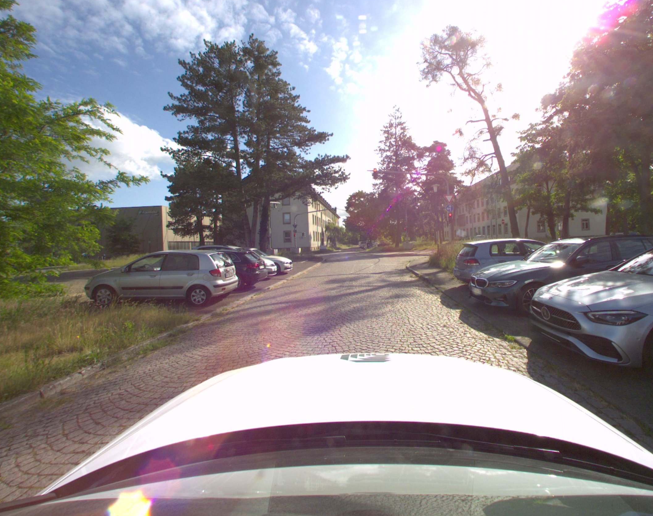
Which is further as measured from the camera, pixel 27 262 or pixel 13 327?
pixel 27 262

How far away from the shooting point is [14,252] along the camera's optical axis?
921 cm

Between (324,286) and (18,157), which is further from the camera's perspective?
(324,286)

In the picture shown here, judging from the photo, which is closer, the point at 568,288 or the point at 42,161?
the point at 568,288

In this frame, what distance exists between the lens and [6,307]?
7469 millimetres

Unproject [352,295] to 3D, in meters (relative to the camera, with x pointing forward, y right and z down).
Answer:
(8.75, 0.80, 1.06)

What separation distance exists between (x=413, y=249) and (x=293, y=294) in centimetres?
3677

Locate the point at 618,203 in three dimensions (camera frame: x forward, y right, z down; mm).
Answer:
(19173, 21168, -3896)

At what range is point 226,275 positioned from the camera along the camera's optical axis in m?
9.00

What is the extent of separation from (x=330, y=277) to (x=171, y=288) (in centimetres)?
682

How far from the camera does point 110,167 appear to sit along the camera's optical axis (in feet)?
34.9

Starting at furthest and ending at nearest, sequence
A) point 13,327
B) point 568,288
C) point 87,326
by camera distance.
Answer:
point 13,327 → point 87,326 → point 568,288

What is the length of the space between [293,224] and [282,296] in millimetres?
49304

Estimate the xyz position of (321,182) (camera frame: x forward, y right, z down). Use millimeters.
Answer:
(25386, -301, -6367)

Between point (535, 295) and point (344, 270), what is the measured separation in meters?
12.8

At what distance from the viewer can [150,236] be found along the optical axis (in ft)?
204

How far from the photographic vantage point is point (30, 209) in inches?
349

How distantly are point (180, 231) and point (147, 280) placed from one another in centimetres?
4688

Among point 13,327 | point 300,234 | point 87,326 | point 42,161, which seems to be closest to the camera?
point 87,326

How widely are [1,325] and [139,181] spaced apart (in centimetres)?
559

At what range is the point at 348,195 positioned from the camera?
65.3 m

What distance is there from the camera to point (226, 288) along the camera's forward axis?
29.1 ft

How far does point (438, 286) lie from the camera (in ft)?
31.3
